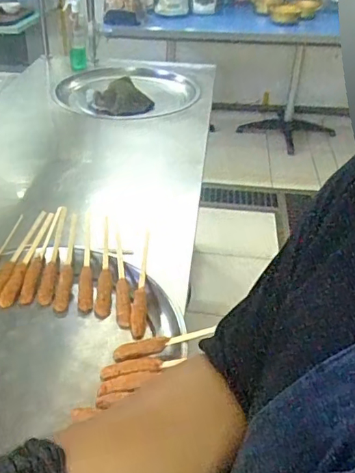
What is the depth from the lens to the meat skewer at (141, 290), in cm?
81.1
